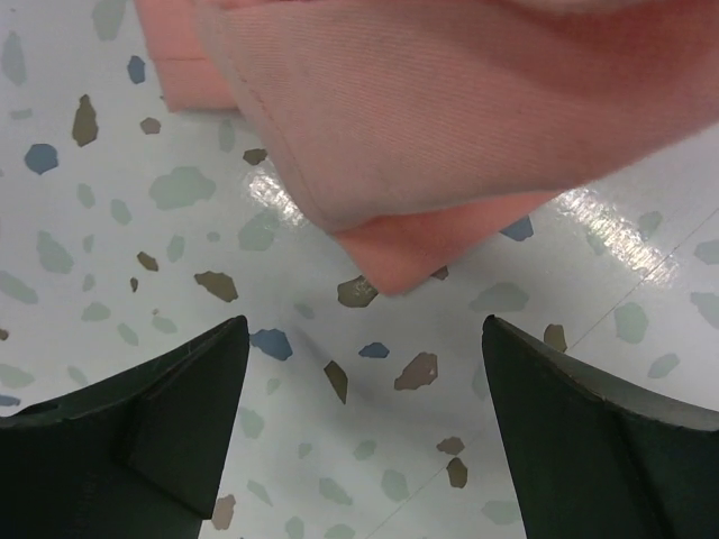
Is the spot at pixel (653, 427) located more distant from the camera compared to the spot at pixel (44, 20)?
no
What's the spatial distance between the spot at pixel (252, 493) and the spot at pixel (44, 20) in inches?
approx 8.3 in
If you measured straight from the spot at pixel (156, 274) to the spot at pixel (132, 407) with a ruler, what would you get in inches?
I get 4.6 in.
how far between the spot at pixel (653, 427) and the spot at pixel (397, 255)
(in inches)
It's about 4.1 in.
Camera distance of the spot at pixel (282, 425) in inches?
The depth is 7.3 in.
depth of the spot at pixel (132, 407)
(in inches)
I'd estimate 3.1 in.
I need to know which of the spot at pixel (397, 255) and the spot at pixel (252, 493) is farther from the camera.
The spot at pixel (252, 493), it's more distant.
